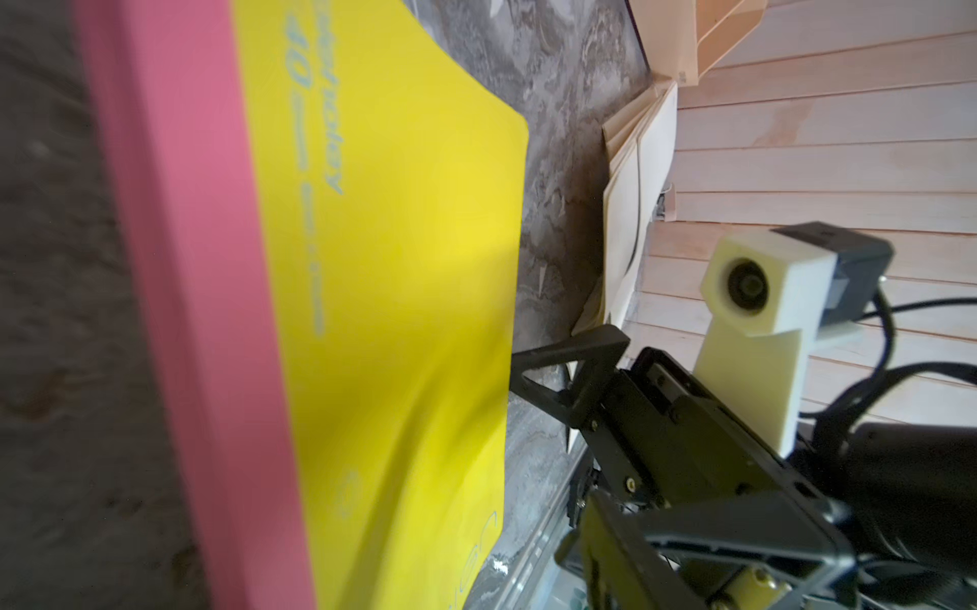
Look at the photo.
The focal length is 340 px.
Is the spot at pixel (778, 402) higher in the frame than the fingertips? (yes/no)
Yes.
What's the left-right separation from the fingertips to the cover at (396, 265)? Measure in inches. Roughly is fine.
1 in to the left, approximately.
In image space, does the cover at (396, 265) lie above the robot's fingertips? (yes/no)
Yes.
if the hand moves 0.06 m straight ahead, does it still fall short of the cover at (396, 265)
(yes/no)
No
